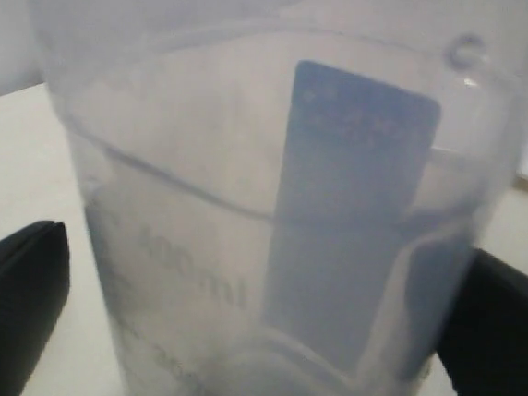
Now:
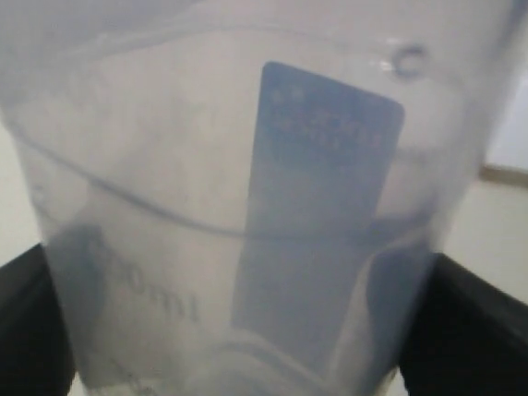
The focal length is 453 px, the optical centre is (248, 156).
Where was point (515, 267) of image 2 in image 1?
out of view
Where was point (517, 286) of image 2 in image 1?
out of view
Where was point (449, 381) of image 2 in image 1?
on the gripper
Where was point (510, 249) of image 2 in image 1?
out of view
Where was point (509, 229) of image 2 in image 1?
out of view
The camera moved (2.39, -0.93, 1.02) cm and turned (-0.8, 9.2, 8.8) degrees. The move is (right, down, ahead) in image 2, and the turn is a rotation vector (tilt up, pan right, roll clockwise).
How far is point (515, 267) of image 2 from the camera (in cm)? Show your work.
Match in image 1: out of view, so can't triangulate
Estimated depth ≈ 20.5 cm
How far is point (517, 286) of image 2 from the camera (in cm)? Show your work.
Match in image 1: out of view, so can't triangulate
Estimated depth ≈ 19.5 cm
